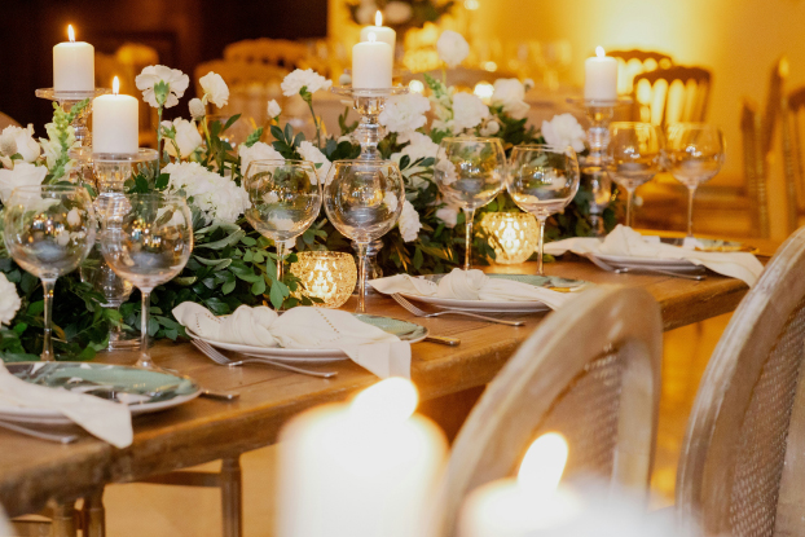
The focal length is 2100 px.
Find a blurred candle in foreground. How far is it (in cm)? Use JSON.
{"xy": [359, 509], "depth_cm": 113.5}
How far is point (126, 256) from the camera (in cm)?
217.4
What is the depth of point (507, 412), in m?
1.580
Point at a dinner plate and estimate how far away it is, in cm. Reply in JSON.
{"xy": [86, 383], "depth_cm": 205.4}
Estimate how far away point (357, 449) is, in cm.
113.9
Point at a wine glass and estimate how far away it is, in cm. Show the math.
Location: (48, 237)
Edges: (45, 361), (49, 184)
Size in the image = √((49 - 45)² + (361 - 184)²) = 177 px
Physical size ≈ 18.1 cm
Distance from the camera = focal length × physical size / size in the image = 2100 × 18.1 / 177 = 214.7 cm
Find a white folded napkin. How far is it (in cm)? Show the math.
Location: (302, 334)
Edges: (172, 313), (408, 352)
Size in the image = √((408 - 172)² + (352 - 313)²) = 239 px
Physical size ≈ 25.7 cm
Distance from the camera = focal length × physical size / size in the image = 2100 × 25.7 / 239 = 225.8 cm
